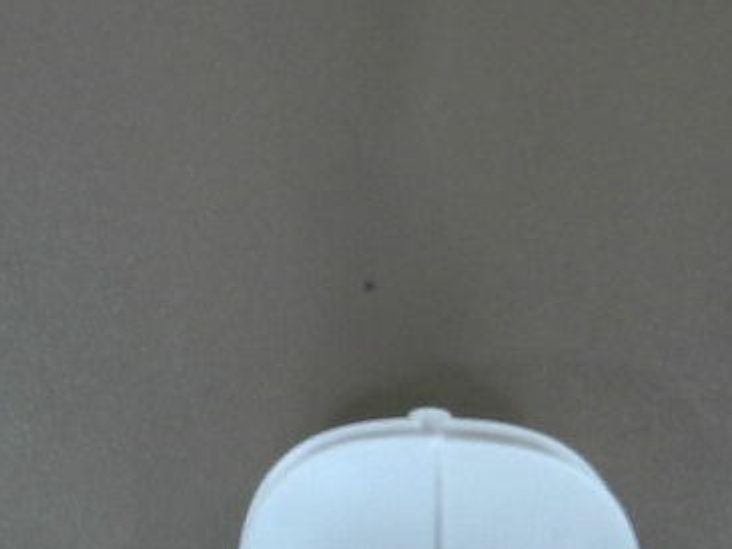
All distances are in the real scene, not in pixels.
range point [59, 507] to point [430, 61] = 9.4 centimetres.
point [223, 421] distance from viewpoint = 14.9 centimetres.
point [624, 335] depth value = 14.5 centimetres.
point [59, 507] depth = 15.3 centimetres.
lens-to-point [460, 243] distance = 14.2 centimetres.
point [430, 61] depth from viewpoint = 13.5 centimetres.
